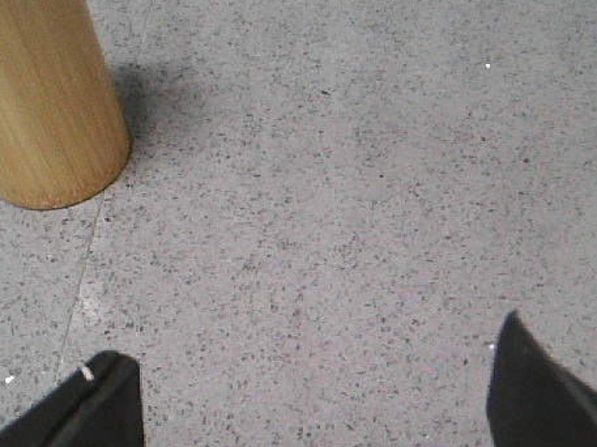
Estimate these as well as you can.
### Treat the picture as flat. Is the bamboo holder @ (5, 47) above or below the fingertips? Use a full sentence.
The bamboo holder @ (5, 47) appears above the fingertips in the picture.

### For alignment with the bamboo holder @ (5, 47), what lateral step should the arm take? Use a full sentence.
The lateral move that lines the hand up with the bamboo holder is 126mm to the left.

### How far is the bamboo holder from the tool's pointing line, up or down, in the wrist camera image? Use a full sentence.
From the hand camera's perspective, the bamboo holder is offset from the gripper centerline by 42mm up.

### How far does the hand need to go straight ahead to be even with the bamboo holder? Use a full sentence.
The forward offset of the bamboo holder from the gripper's fingertips along the approach axis is 178mm.

